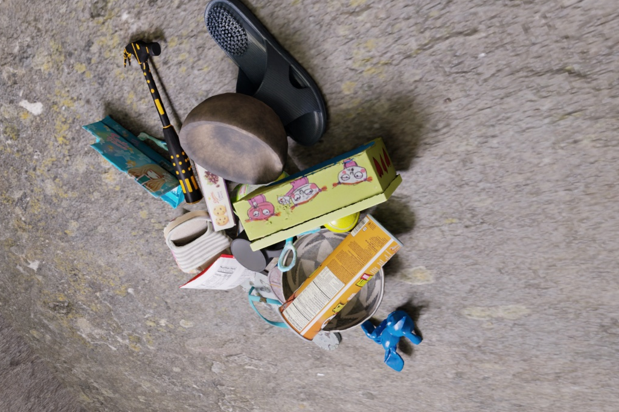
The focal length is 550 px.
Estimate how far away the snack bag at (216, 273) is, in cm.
112.7
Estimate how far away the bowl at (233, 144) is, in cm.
82.0
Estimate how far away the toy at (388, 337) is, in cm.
100.5
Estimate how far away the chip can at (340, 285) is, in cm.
88.7
